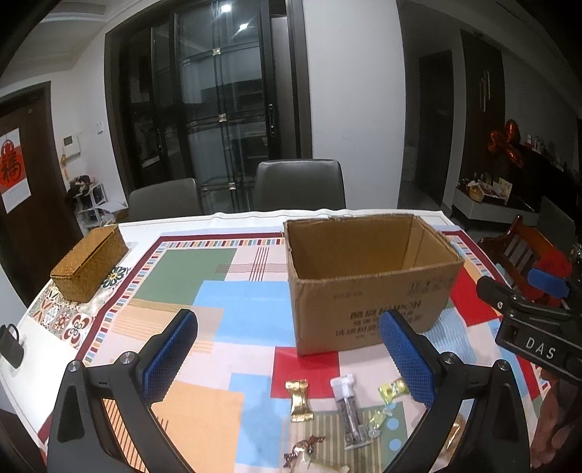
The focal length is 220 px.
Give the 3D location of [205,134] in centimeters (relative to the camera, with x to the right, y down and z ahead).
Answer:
(-58.3, -79.4, 135.9)

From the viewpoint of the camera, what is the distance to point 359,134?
1185 mm

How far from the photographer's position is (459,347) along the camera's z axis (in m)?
0.270

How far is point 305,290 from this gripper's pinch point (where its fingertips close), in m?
0.100

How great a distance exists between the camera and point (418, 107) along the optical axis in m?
2.474

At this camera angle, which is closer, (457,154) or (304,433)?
(304,433)

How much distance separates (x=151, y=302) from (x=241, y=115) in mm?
1314

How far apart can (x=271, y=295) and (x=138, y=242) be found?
1.752 ft

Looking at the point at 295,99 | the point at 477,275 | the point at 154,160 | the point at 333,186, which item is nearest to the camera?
the point at 477,275

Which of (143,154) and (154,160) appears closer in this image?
(143,154)

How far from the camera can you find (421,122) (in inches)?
101.21

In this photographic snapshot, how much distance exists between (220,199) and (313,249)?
1461 mm

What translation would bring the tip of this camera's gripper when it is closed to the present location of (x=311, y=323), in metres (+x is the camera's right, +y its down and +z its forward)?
(0.028, 0.057, 0.128)

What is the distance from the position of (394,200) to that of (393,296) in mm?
1365

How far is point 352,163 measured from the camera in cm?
129.6

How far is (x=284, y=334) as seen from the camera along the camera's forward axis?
13.53 inches

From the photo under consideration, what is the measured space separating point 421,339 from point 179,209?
90.5cm

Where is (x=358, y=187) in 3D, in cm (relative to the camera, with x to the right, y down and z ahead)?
(45.5, -39.5, 138.0)

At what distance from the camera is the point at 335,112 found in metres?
1.125

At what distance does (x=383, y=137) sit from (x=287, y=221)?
120.3cm

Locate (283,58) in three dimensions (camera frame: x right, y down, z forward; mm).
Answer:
(-29, -1182, 1030)

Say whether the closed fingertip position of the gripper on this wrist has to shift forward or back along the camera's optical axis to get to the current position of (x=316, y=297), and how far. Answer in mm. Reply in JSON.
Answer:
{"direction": "forward", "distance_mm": 103}

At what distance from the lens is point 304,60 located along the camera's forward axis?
3.130 ft

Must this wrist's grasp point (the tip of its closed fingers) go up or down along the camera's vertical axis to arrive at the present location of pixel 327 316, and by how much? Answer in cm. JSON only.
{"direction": "down", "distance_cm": 4.6}

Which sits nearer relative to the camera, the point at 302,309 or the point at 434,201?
the point at 302,309

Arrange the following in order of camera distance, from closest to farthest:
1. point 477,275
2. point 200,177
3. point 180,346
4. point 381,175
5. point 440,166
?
point 180,346, point 477,275, point 381,175, point 200,177, point 440,166

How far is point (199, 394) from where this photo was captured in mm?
254
